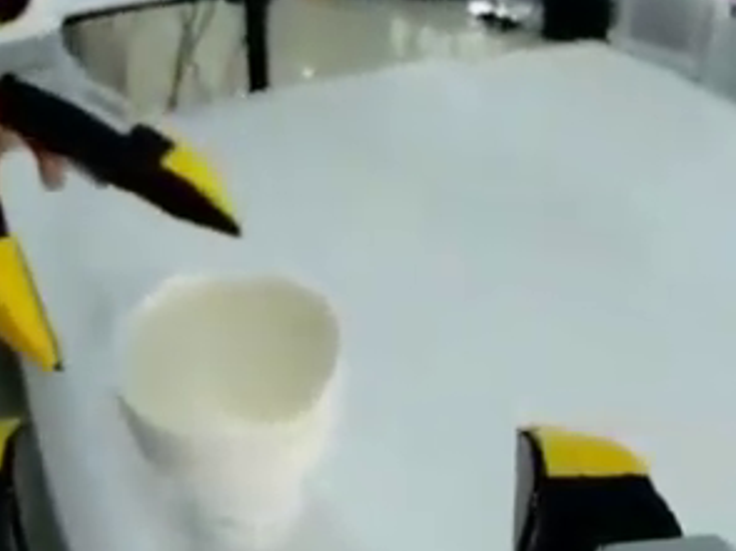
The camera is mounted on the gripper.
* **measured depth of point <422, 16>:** 4.460m
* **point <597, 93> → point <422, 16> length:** 4.273m
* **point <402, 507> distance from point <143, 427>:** 0.143m
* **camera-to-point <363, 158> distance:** 0.493m
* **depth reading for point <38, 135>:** 0.198m
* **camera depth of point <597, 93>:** 0.736m
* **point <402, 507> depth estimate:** 0.232m
